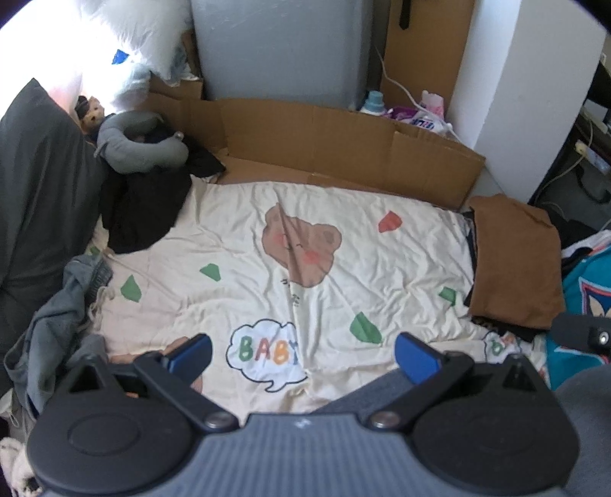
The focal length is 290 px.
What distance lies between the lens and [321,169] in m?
0.759

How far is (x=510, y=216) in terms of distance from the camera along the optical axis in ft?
1.769

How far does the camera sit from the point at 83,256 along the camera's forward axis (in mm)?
535

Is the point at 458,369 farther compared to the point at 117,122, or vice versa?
the point at 117,122

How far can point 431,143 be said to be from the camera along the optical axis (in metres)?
0.566

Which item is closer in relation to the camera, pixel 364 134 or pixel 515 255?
pixel 515 255

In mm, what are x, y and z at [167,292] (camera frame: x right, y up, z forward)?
(-297, -57, 552)

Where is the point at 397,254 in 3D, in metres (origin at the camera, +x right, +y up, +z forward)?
(0.208, 0.025, 0.625)

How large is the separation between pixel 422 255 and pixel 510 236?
22.1 centimetres

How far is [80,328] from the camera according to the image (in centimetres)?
47.6

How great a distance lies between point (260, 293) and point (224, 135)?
520 millimetres

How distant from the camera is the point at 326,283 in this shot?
58.3 centimetres

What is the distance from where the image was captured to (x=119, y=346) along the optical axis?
487mm

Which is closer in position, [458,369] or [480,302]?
[458,369]

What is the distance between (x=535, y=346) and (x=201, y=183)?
0.941 metres

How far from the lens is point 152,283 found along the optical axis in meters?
0.558

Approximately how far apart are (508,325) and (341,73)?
27.78 inches

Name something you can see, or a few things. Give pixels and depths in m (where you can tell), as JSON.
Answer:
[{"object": "folded brown garment", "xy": [515, 263], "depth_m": 0.488}, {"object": "cream quilt", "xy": [343, 267], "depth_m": 0.605}, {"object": "dark pillow", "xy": [41, 199]}]
